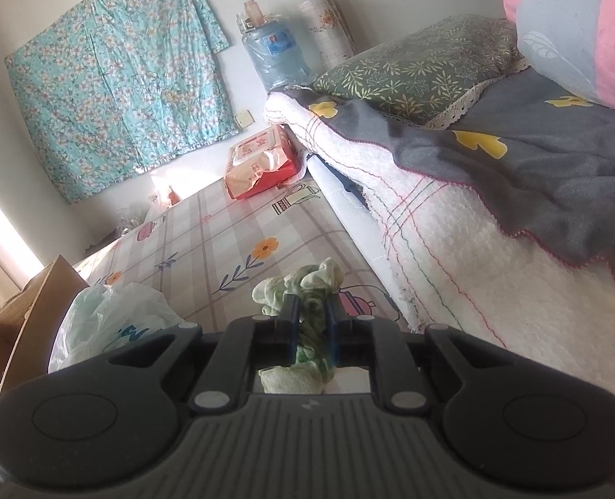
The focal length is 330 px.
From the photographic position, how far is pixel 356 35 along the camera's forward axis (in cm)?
165.2

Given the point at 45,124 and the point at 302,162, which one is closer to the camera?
the point at 302,162

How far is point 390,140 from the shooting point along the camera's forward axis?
29.1 centimetres

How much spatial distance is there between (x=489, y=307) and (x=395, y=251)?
0.313 feet

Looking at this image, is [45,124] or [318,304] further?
[45,124]

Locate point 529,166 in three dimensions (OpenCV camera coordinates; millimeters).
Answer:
(202, -71, 250)

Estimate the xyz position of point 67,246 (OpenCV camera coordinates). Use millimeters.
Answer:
(-1408, 9, 1615)

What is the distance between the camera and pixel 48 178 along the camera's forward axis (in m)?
1.604

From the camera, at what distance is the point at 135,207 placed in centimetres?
190.0

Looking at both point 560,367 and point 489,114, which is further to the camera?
point 489,114

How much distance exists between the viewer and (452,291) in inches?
7.64

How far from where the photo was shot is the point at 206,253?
458mm

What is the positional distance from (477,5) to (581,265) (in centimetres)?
249.3

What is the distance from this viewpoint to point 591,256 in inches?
6.32

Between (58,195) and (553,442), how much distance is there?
2317 millimetres

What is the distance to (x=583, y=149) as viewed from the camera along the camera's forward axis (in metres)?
0.232

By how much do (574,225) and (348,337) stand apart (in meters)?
0.195

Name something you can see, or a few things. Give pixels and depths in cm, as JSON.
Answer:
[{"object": "plastic bag", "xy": [113, 313], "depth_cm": 26.1}, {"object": "red wipes pack", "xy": [261, 161], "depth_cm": 49.9}, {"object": "patterned tablecloth", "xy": [234, 237], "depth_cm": 45.4}, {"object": "bed", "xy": [485, 202], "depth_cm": 21.7}]
